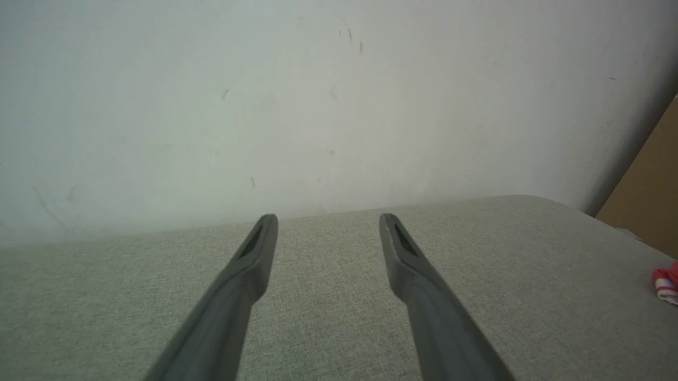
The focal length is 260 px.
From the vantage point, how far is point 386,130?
0.45 meters

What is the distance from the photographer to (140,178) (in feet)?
1.14

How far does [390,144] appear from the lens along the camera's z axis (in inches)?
18.20

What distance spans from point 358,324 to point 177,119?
1.052ft

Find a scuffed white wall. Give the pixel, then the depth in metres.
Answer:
(318, 106), 0.386 metres

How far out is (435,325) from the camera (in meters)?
0.06

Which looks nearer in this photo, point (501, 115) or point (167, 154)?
point (167, 154)

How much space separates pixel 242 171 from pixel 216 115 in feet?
0.29

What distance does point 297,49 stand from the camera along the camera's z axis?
1.120ft

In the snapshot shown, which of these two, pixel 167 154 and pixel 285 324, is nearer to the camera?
pixel 285 324

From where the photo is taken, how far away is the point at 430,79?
1.407 feet

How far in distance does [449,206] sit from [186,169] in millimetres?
385

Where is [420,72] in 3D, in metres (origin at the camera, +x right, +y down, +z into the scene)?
(0.131, -0.178, 0.417)

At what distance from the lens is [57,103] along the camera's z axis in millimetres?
280

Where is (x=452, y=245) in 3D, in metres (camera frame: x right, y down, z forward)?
(0.125, 0.068, 0.287)

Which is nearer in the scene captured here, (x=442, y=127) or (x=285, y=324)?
(x=285, y=324)

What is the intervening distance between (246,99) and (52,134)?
0.23 meters

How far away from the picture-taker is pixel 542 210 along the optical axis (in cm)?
41.6
